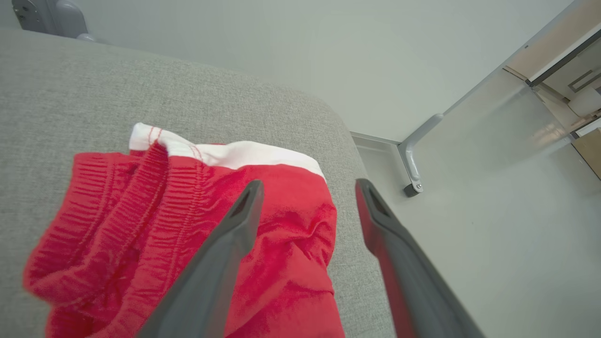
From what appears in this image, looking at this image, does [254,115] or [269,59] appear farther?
[269,59]

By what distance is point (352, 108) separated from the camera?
67.1 cm

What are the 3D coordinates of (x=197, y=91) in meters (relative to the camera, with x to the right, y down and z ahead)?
(-0.096, -0.071, 0.215)

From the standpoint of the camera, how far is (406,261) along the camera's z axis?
0.225ft

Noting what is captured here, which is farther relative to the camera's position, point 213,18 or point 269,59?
point 269,59

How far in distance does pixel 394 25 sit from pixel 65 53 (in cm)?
53.2

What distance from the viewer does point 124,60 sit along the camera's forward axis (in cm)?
20.1

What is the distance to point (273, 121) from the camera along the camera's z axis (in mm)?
237

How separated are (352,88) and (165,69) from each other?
1.587 feet

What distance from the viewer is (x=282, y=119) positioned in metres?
0.246

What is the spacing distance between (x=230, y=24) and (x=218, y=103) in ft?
0.965

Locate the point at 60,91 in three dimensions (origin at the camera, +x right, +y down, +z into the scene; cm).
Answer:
(-17.3, -5.5, 15.9)

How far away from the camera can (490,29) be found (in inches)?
19.14

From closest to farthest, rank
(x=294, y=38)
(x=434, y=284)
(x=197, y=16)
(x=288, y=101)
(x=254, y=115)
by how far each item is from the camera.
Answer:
(x=434, y=284)
(x=254, y=115)
(x=288, y=101)
(x=197, y=16)
(x=294, y=38)

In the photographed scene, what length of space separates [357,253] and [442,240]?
686mm

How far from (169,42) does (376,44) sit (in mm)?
425

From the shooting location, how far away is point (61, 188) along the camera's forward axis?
0.131m

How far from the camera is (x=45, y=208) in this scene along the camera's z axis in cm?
12.3

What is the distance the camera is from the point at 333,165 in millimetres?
243

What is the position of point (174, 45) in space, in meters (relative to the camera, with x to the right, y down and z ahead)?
(-0.240, -0.234, 0.435)

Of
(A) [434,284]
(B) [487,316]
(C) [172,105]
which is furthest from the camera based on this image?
(B) [487,316]

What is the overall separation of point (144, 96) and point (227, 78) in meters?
0.084

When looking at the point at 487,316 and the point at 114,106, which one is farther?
the point at 487,316
